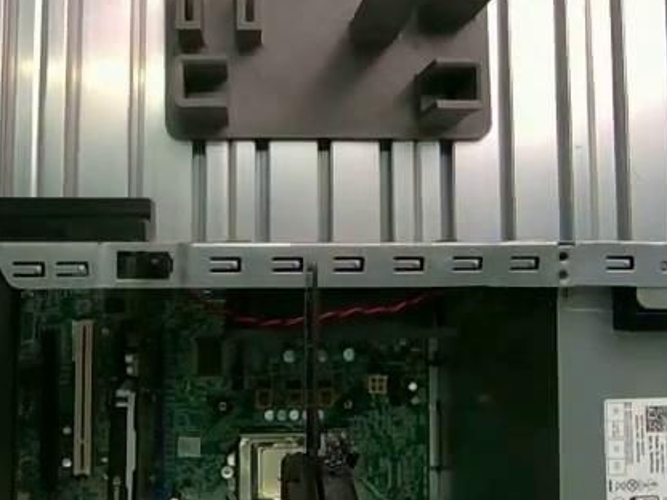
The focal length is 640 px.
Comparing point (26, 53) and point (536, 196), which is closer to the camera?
point (26, 53)

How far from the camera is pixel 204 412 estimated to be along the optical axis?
0.37 meters

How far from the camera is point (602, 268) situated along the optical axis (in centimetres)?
24.6

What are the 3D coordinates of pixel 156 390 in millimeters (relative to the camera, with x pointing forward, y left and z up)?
(334, 95, -75)

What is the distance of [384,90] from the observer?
403mm

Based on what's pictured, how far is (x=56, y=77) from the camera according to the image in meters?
0.38

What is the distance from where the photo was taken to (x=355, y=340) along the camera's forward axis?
15.27 inches

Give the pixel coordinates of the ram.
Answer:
[311,369]

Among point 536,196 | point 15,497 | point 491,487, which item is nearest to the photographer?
point 491,487

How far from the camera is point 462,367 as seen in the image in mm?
364

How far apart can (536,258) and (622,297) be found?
0.04 meters

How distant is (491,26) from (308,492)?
363mm

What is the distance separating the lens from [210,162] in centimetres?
39.0

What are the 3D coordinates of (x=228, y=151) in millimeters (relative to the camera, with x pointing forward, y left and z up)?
(393, 66, 62)

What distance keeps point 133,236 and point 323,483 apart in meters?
0.13

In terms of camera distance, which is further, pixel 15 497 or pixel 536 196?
pixel 536 196

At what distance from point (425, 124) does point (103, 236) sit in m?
0.24

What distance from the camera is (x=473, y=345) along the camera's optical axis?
0.35 metres
